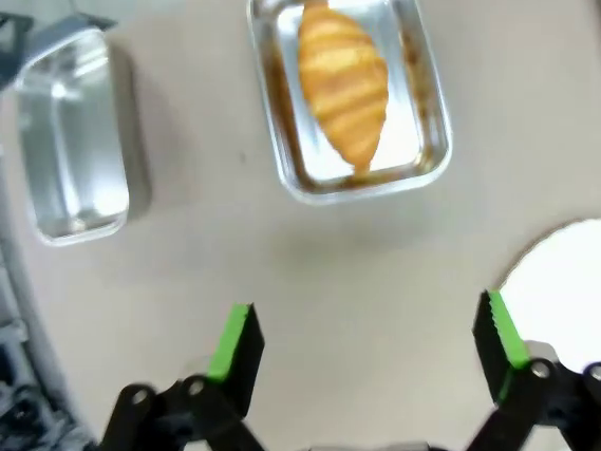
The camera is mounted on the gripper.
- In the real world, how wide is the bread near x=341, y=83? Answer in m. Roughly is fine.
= 0.07
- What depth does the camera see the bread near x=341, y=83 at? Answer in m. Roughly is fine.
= 0.27
